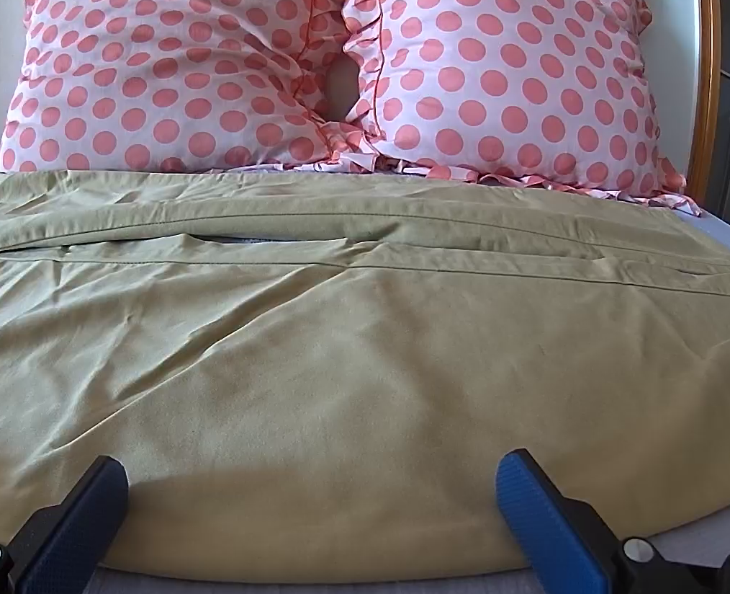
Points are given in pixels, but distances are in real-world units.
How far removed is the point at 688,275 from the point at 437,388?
252 mm

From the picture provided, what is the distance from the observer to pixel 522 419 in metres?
0.138

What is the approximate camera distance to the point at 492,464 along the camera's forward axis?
0.395 ft

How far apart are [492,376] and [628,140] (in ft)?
1.431

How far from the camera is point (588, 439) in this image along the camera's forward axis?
0.130 m

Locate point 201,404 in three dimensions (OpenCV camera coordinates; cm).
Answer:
(-5.3, 3.5, 13.5)

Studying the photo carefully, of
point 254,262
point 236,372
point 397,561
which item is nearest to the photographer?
point 397,561

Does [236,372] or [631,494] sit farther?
[236,372]

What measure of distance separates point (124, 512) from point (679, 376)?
21.6 cm

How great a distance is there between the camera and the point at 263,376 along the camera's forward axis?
0.151 metres

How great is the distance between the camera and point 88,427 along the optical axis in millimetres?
119

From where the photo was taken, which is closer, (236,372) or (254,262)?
(236,372)

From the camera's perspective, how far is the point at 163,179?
41.2 cm

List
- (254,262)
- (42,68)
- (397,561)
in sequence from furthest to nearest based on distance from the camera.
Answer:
(42,68)
(254,262)
(397,561)

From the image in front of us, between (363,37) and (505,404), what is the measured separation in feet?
1.701

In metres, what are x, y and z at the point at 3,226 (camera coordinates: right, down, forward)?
(-0.258, -0.058, 0.240)

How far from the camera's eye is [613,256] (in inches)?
10.56

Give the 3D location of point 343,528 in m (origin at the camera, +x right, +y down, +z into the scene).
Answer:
(-0.004, 0.057, 0.099)

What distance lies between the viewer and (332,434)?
129mm

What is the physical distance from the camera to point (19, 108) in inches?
15.52

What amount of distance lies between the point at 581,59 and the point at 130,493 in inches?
21.70

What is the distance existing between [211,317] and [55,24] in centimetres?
55.8

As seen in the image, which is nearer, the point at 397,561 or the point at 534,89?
the point at 397,561
